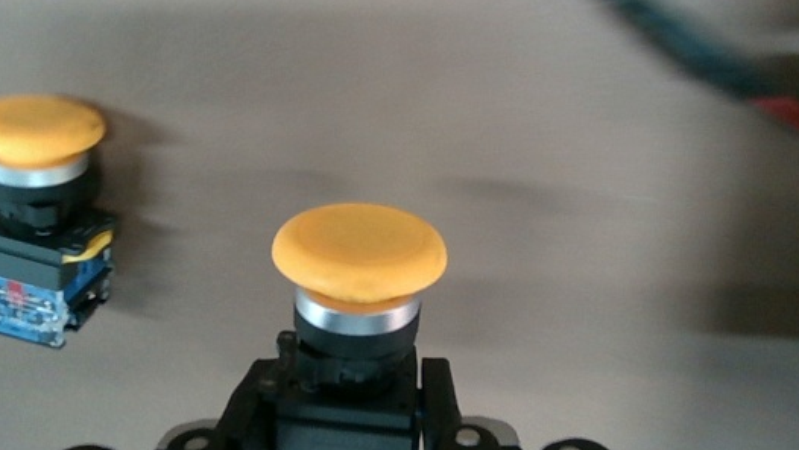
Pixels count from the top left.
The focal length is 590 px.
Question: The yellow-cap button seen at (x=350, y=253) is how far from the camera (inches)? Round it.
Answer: 5 inches

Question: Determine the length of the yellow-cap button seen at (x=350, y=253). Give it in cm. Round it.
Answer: 4 centimeters

